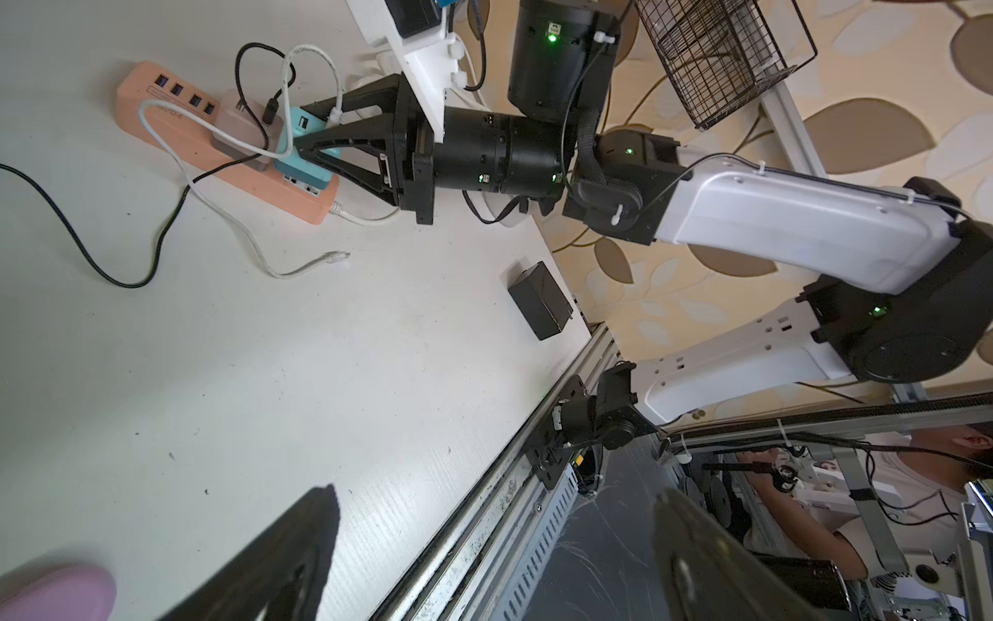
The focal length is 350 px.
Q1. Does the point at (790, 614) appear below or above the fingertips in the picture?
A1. Below

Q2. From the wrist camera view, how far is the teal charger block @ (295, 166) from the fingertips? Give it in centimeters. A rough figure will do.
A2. Approximately 32 cm

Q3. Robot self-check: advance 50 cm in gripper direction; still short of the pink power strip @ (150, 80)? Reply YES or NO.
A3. NO

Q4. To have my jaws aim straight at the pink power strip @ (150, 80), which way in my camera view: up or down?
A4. Up

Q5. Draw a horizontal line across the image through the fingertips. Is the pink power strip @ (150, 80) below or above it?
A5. Above

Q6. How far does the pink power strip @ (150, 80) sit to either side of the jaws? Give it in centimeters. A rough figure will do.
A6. 27 cm left

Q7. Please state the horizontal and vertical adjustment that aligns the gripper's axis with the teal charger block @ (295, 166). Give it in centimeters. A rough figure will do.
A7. 17 cm left, 6 cm up

